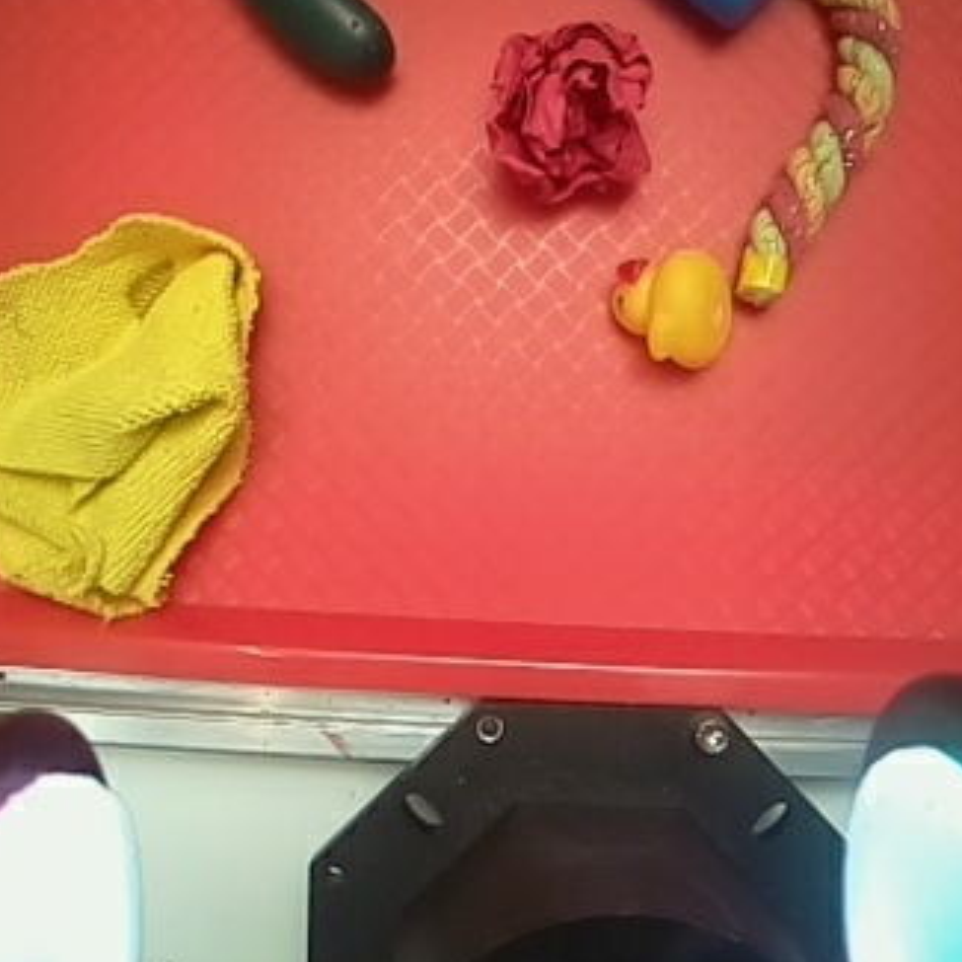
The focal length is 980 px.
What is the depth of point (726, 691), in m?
0.260
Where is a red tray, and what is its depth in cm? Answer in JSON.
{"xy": [439, 528], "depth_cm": 27.9}
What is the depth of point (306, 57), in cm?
27.9
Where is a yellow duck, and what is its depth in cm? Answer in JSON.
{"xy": [676, 309], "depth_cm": 25.7}
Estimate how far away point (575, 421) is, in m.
0.280
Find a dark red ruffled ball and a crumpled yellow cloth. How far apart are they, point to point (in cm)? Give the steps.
Dark red ruffled ball: pixel (566, 111), depth ≈ 24.7 cm
Crumpled yellow cloth: pixel (99, 409), depth ≈ 25.7 cm
Gap across the image ≈ 14.4 cm
Depth gap = 25.7 - 24.7 = 1.0 cm
Distance = sqrt(gap across the image^2 + depth gap^2) = sqrt(14.4^2 + 1.0^2) = 14.4 cm
